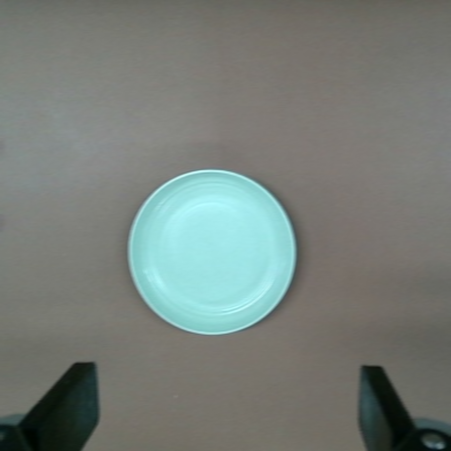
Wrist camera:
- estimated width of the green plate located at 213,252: 20.1 centimeters
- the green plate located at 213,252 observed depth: 55.2 centimeters
